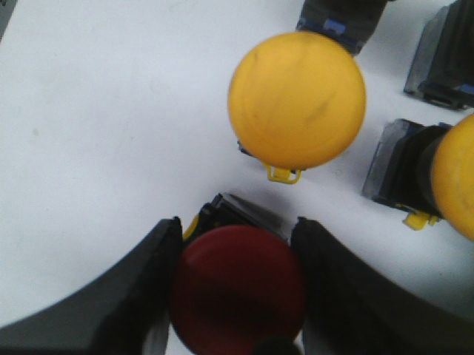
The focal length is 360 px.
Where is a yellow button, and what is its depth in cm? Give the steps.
Location: (297, 90)
Edges: (231, 122), (362, 78)
Apparent span = √((362 - 231)² + (122 - 78)²) = 138 px
Real span ≈ 3.8 cm
Distance from the camera = focal length × real span / apparent span = 360 × 3.8 / 138 = 9.9 cm
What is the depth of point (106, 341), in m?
0.060
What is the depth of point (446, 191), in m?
0.097
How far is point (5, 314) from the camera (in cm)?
18.1
